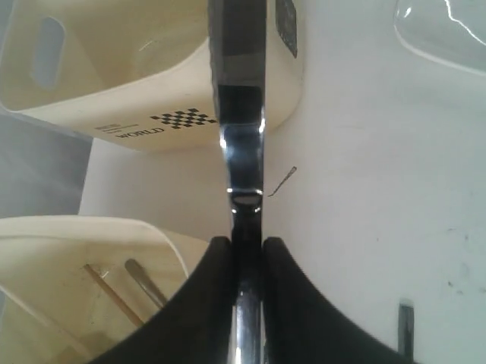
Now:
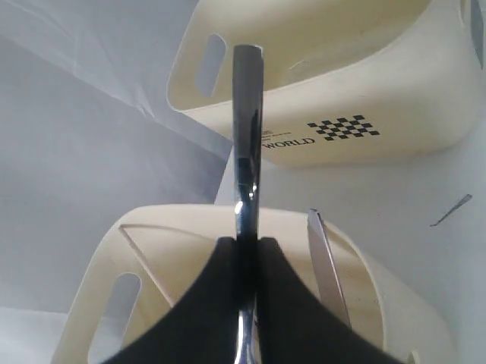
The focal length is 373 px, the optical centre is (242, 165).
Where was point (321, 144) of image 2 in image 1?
[171, 132]
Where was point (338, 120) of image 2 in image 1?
[176, 113]
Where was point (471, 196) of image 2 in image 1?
[296, 168]
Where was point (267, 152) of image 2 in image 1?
[124, 142]
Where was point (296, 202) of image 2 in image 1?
[161, 185]
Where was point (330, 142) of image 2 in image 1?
[178, 130]
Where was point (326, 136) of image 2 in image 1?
[173, 126]
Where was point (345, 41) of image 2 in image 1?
[191, 22]
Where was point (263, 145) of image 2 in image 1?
[117, 136]
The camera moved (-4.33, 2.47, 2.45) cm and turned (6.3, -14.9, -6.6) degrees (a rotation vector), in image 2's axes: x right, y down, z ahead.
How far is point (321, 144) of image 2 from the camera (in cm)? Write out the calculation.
Same point in image 1: (171, 132)
Lens distortion: small
Corrected for the turn = (171, 132) rotated by (-6.3, 14.9, 6.6) degrees = (271, 171)
Shift in x = 271 - 321 = -50 px
Pixels from centre = 271 - 242 = 29 px
Depth = (focal length * move right - pixels from centre * move ahead) / shift = (373 * (-4.33) - 29 * 2.45) / (-50) = (-1615.09 - 71.05) / (-50) = -1686.14 / (-50) = 33.7 cm
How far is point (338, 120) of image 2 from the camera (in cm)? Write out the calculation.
Same point in image 1: (176, 113)
Lens distortion: small
Corrected for the turn = (176, 113) rotated by (-6.3, 14.9, 6.6) degrees = (278, 153)
Shift in x = 278 - 338 = -60 px
Pixels from centre = 278 - 242 = 36 px
Depth = (focal length * move right - pixels from centre * move ahead) / shift = (373 * (-4.33) - 36 * 2.45) / (-60) = (-1615.09 - 88.2) / (-60) = -1703.29 / (-60) = 28.4 cm
